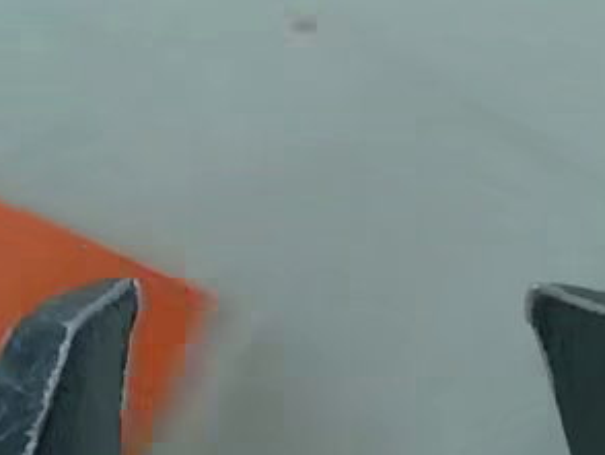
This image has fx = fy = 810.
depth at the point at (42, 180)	15.7 cm
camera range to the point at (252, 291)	14.5 cm
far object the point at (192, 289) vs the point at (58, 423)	the point at (192, 289)
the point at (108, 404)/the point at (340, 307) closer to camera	the point at (108, 404)
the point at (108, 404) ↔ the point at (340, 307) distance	6.3 cm
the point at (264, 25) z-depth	17.8 cm
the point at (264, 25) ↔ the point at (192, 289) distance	6.6 cm
